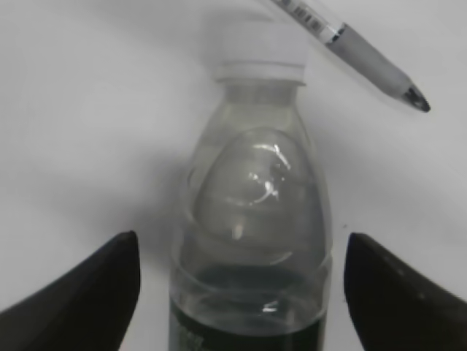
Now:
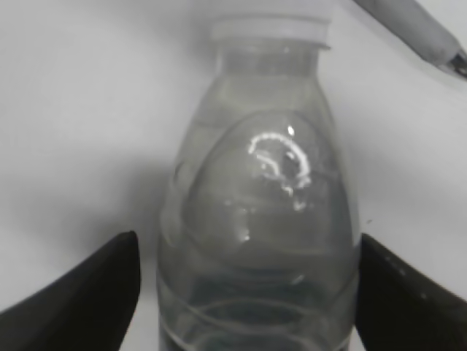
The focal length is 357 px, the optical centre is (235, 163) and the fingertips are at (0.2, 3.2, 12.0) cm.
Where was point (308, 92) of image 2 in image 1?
[289, 117]
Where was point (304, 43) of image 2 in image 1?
[286, 81]
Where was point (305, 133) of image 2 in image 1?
[288, 148]
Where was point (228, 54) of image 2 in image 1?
[230, 87]
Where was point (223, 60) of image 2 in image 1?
[226, 92]
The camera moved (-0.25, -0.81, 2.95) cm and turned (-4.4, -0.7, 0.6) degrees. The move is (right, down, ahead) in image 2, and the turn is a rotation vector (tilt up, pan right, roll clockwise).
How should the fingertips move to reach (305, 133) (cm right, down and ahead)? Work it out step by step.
In image 1: (288, 148)
Lens distortion: small
With the camera's turn undone = (288, 148) rotated by (4.4, 0.7, -0.6) degrees = (293, 120)
Disparity in y = 120 - 133 = -13 px
Pixels from centre = 120 - 163 = -43 px
Depth = (focal length * move down - pixels from centre * move ahead) / disparity = (357 * (-0.81) - (-43) * 2.95) / (-13) = (-289.17 - (-126.85)) / (-13) = -162.32 / (-13) = 12.5 cm
Right of the camera = (x - centre x) * depth / focal length = (305 - 235) * 12.5 / 357 = 2.5 cm
Down from the camera = (y - centre y) * depth / focal length = (133 - 163) * 12.5 / 357 = -1.1 cm
Offset = (right, down, depth) - fingertips = (2.5, -1.1, 12.5) - (0.2, 3.2, 12.0) = (2.3, -4.3, 0.5) cm
Is that point where the fingertips would close? no
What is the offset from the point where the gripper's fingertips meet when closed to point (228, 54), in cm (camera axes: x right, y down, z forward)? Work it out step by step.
In image 1: (230, 87)
Lens distortion: small
With the camera's turn undone = (230, 87) rotated by (4.4, 0.7, -0.6) degrees = (233, 58)
Disparity in x = 233 - 228 = 5 px, too small to triangulate
Depth by eye ≈ 12.7 cm
Right of the camera = (x - centre x) * depth / focal length = (228 - 235) * 12.7 / 357 = -0.2 cm
Down from the camera = (y - centre y) * depth / focal length = (54 - 163) * 12.7 / 357 = -3.9 cm
Offset = (right, down, depth) - fingertips = (-0.2, -3.9, 12.7) - (0.2, 3.2, 12.0) = (-0.4, -7.1, 0.7) cm
Is that point where the fingertips would close? no
